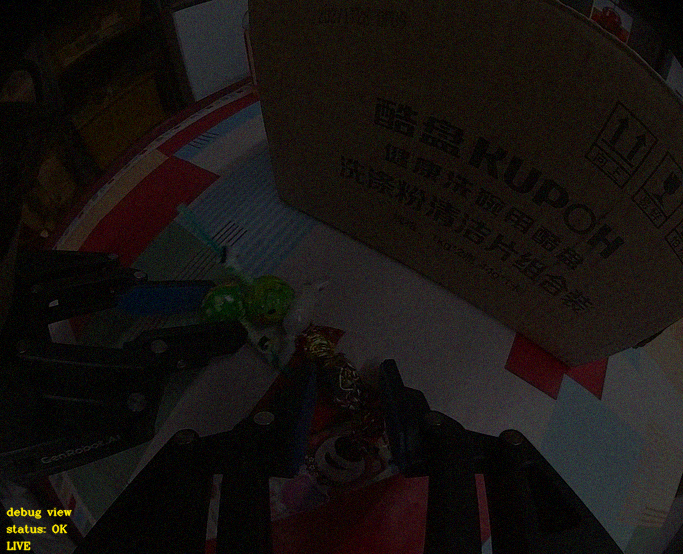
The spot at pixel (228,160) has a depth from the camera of 0.22 m.
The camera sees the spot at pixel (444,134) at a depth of 0.08 m.
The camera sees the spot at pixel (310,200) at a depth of 0.16 m.
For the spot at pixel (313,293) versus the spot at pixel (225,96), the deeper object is the spot at pixel (225,96).
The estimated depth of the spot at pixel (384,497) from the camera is 0.10 m.
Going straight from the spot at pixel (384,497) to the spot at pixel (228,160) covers 0.27 m.
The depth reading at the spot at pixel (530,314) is 0.11 m.
